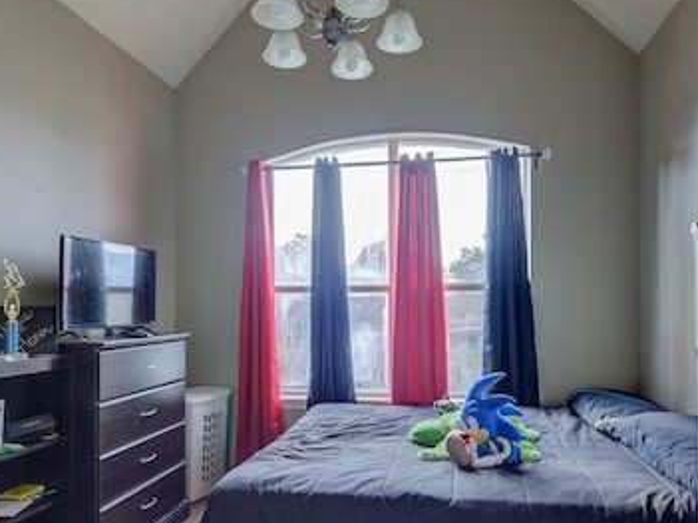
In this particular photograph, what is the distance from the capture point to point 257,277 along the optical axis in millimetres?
3675

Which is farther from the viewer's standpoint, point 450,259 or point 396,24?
point 450,259

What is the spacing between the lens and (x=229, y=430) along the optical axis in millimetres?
3719

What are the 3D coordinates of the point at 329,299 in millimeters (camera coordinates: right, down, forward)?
(-127, 271, 3586)

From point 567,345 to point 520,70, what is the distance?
72.3 inches

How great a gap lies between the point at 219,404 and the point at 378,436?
4.89ft

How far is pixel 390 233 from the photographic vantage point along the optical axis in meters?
3.68

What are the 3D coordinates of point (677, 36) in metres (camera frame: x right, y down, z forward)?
(1.74, -1.18, 2.80)

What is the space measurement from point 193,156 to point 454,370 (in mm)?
2444

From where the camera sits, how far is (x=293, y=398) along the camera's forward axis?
370 cm

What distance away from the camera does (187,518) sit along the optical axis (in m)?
3.10

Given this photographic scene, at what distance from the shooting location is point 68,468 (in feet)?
7.98

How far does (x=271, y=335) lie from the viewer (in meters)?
3.65

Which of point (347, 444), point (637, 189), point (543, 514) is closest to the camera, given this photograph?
point (543, 514)

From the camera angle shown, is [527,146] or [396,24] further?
[527,146]

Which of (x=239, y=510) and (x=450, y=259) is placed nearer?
(x=239, y=510)

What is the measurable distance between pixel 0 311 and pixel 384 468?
1.84 m

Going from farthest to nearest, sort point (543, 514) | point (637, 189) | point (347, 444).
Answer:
point (637, 189), point (347, 444), point (543, 514)

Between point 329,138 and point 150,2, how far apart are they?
1.33 m

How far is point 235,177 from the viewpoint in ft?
12.8

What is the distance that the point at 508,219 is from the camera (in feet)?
11.1

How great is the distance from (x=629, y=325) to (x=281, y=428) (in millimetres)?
2429

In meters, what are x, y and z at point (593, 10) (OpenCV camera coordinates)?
(1.56, -1.57, 3.39)
